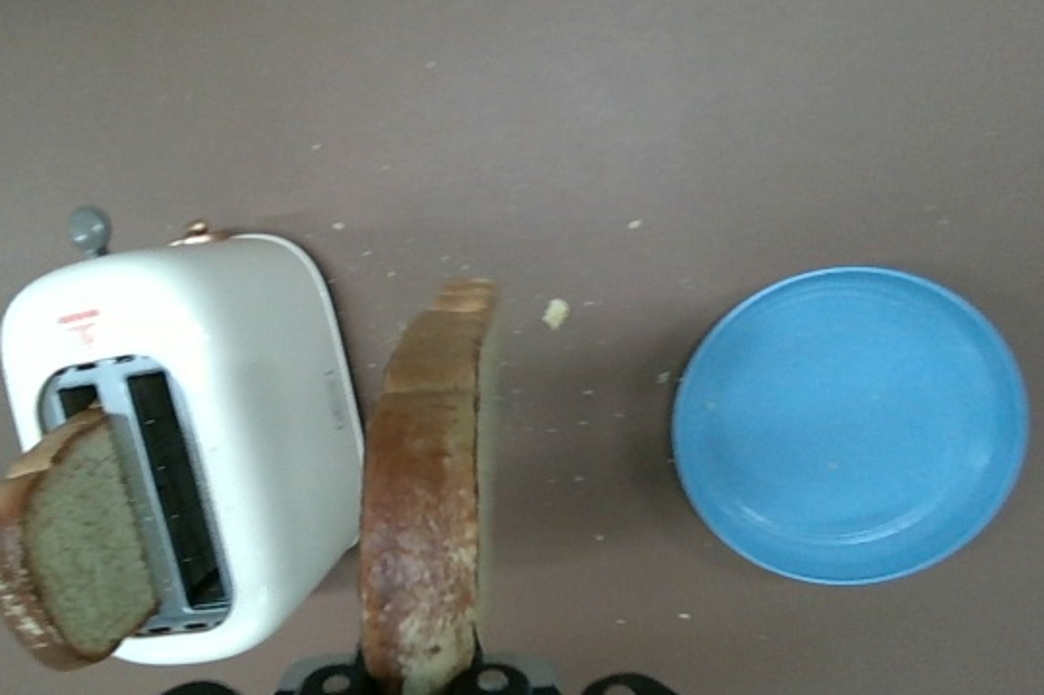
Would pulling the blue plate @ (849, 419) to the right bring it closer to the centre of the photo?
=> No
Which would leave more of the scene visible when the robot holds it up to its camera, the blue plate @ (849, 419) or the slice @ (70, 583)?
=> The slice
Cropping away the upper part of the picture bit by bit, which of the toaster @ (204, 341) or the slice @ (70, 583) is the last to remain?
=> The slice
